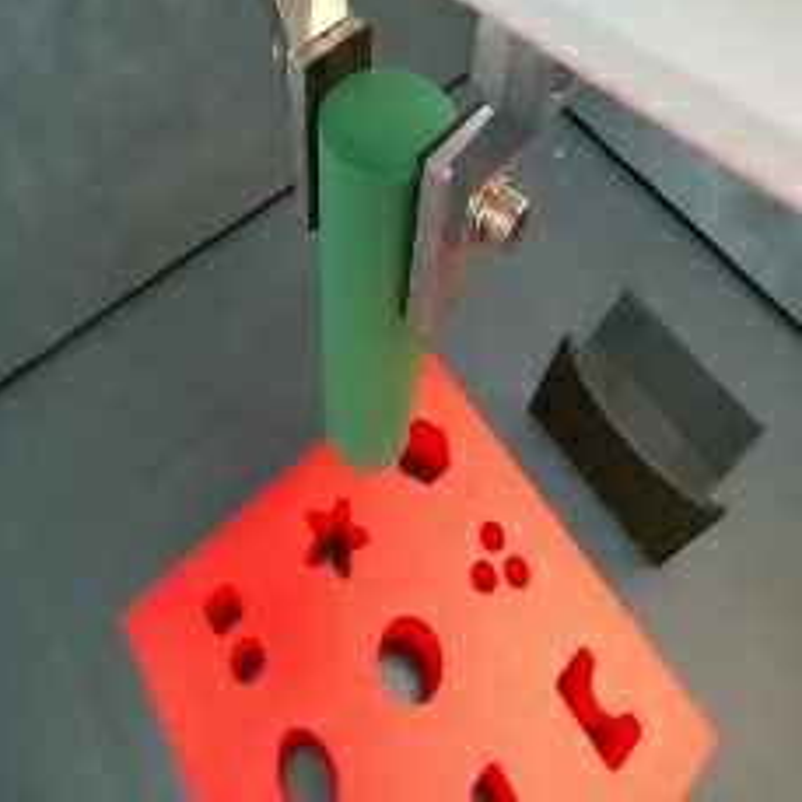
In the OpenGL convention, where the camera looks down the negative z axis, which object has a z value nearer to zero, the slim green cylinder peg or the red block located at (537, 684)?
the slim green cylinder peg
Tap the red block located at (537, 684) on its right side, camera view. Does the red block located at (537, 684) end up closer or farther, relative to the slim green cylinder peg?
closer
If you rotated the image a half turn, which side of the red block located at (537, 684) would the slim green cylinder peg be on, left or right?
right
Which wording, farther from or closer to, turns 'the slim green cylinder peg is ___ the lens than the red block located at (537, 684)' into a correct statement?
closer to
